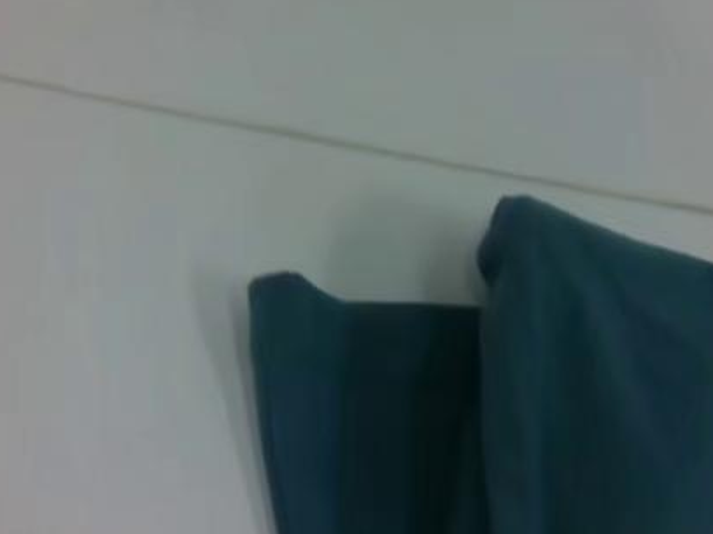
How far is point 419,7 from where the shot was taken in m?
0.372

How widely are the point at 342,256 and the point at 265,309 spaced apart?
0.034 meters

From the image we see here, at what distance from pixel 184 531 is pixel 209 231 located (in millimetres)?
83

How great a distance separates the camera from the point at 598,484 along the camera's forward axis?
0.265 meters

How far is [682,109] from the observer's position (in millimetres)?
397

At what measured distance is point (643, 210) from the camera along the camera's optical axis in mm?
349

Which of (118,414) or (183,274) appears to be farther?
(183,274)

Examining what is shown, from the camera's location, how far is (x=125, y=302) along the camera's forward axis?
0.246 meters

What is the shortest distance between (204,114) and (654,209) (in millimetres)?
150

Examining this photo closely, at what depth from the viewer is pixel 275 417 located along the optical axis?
24.0 cm

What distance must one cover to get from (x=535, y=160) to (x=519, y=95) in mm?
30

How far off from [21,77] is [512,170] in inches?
5.87

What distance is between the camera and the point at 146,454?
8.82 inches

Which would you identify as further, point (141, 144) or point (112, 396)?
point (141, 144)

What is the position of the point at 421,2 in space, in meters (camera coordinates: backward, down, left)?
(-0.374, -0.091, -0.022)

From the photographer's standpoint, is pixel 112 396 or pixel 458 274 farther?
pixel 458 274

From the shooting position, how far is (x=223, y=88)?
306 mm

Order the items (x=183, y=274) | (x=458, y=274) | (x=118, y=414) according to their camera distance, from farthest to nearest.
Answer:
1. (x=458, y=274)
2. (x=183, y=274)
3. (x=118, y=414)

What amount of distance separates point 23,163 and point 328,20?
0.125 m

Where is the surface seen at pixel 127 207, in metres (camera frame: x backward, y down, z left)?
(-0.264, -0.015, 0.057)

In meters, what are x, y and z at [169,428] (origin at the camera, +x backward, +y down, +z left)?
(-0.230, 0.035, 0.041)

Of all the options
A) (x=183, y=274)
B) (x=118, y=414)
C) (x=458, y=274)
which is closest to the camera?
(x=118, y=414)

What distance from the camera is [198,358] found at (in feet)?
0.801
